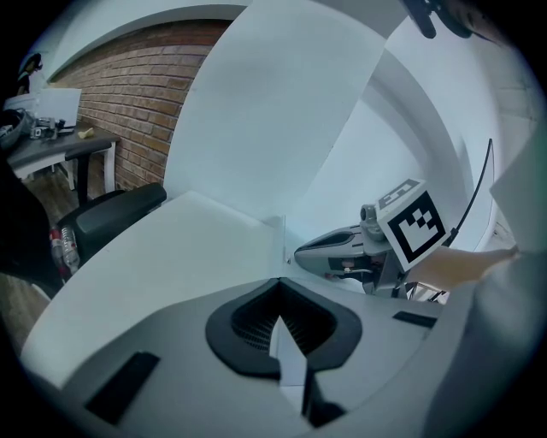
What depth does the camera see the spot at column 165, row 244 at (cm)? 16.8 centimeters from the camera.
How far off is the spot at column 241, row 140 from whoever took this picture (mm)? I'd estimate 281 millimeters.
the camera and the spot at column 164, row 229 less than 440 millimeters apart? yes
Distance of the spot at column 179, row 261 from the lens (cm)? Approximately 16.2 centimeters.
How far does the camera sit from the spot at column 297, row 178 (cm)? 31.9 centimeters or so.
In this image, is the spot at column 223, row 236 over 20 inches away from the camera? no
